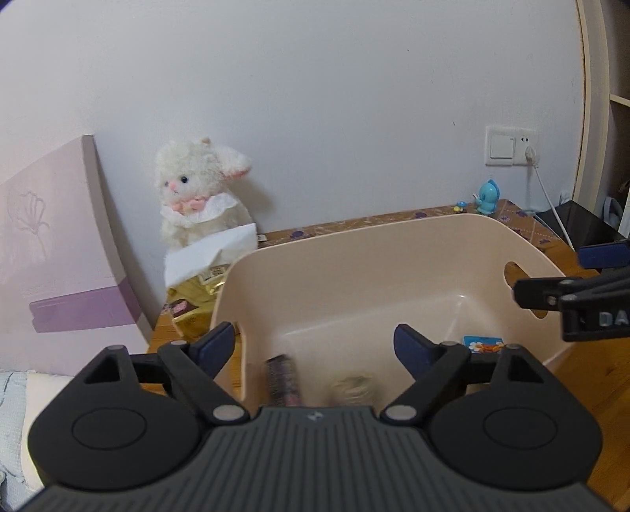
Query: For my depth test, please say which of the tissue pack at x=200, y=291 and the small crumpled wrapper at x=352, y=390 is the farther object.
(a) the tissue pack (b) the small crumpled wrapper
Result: a
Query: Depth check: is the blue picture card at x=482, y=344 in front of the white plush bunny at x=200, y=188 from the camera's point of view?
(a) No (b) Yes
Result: b
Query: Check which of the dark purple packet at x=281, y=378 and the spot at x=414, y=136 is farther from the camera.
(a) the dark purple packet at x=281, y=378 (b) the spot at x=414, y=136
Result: b
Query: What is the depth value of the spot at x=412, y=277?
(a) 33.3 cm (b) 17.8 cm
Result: a
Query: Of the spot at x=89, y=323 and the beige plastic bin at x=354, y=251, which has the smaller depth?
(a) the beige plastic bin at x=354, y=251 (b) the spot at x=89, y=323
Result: a
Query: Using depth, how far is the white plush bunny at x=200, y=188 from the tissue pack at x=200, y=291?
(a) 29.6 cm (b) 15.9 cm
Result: b
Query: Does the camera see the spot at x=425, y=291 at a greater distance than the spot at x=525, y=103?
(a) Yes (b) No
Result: b
